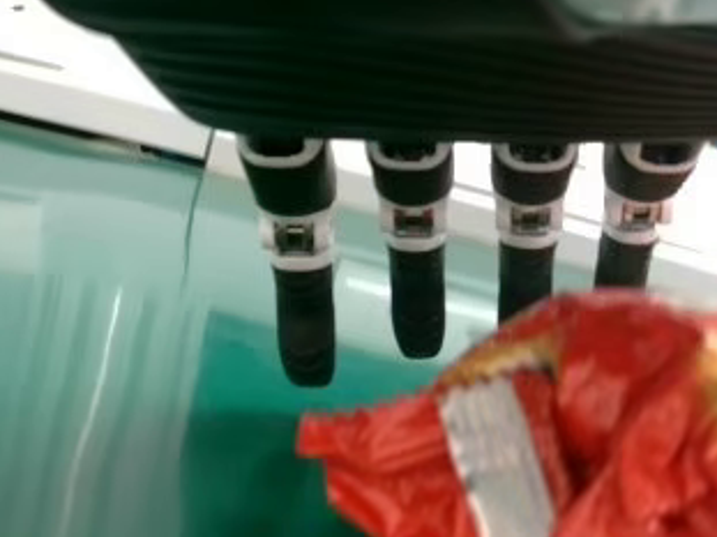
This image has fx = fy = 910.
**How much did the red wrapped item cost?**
The photo can't tell me that.

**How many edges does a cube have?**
A cube has 12 edges.

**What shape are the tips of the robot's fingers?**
Rounded

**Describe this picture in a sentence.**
A black robotic hand with four fingers pointing down hangs over a shiny green surface, with a crumpled red wrapper in the lower right.

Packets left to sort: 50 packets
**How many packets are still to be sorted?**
50 packets

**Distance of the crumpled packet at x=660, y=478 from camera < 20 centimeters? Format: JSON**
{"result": true}

